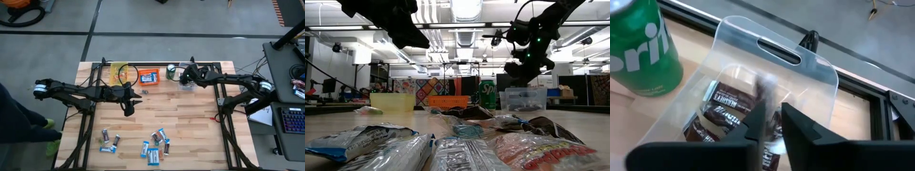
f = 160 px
How far must the arm move sideways so the gripper is aligned with the black frame rail at (877, 95)? Answer in centimetres. 17.7cm right
